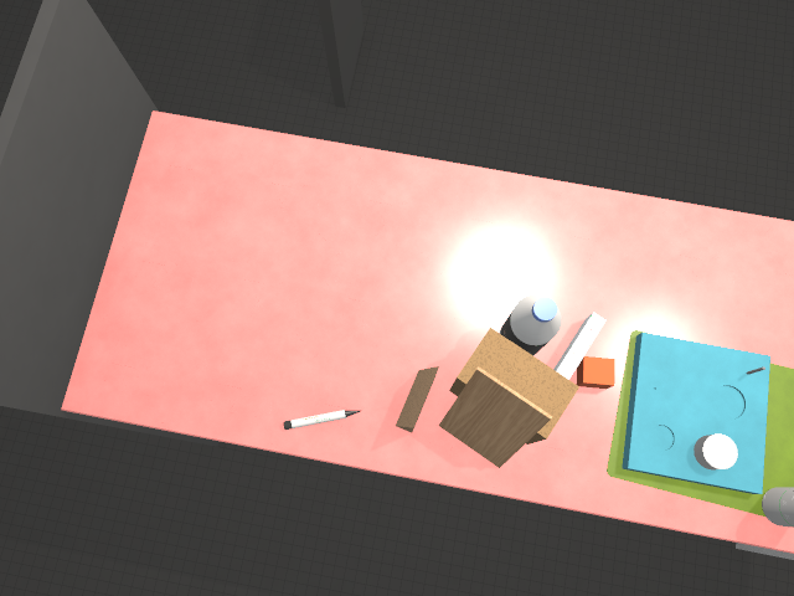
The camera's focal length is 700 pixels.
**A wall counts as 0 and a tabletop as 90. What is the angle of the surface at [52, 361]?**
about 0°

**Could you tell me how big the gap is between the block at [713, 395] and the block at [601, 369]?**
about 1.4 in

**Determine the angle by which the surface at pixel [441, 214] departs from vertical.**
about 90°

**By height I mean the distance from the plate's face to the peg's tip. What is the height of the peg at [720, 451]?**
about 1.2 in

